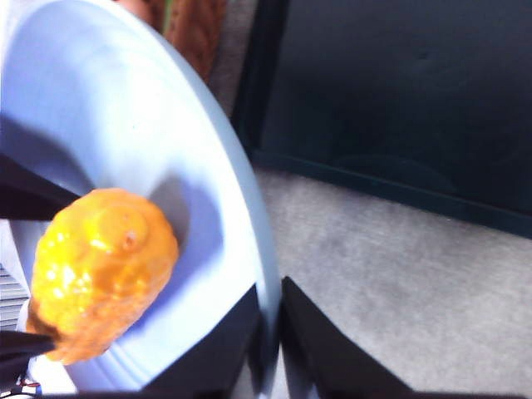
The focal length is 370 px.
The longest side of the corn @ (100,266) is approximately 2.6in.
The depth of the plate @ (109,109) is 6.1in.
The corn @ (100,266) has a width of 1.7in.
